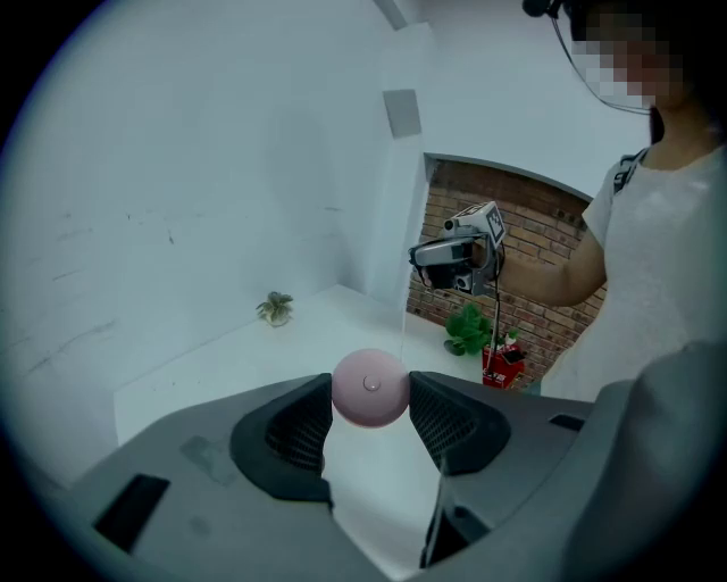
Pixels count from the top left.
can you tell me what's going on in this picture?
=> a gripper holds a round pink object above a white surface, while a person in a white top stands to the right with a handheld device near a brick-patterned wall.
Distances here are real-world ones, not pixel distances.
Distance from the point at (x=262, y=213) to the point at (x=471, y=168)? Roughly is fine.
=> 98cm.
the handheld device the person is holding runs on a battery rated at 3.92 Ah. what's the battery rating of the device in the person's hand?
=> 3.92 Ah
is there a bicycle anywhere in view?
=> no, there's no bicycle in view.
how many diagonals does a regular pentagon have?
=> a regular pentagon has five diagonals.
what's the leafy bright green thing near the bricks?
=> it's a plant.
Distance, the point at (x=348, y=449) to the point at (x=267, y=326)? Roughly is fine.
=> 36cm.
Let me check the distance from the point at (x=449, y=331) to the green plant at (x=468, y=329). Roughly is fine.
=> 7cm.
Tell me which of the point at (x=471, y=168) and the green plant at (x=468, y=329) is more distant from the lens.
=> The point at (x=471, y=168).
